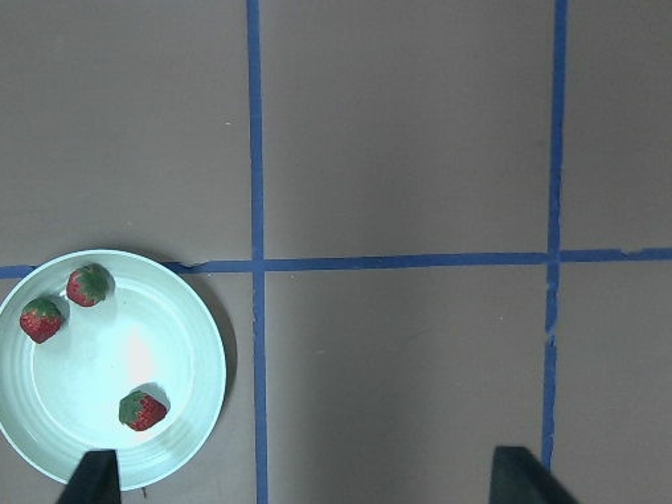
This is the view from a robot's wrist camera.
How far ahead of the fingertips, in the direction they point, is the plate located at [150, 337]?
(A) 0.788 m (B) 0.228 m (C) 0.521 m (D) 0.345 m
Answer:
D
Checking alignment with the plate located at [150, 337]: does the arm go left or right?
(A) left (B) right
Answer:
A
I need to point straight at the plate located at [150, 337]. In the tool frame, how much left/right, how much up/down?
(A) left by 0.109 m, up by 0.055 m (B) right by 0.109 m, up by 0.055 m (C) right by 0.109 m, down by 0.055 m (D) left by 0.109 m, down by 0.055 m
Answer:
D
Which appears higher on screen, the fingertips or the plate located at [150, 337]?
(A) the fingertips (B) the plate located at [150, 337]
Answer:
B
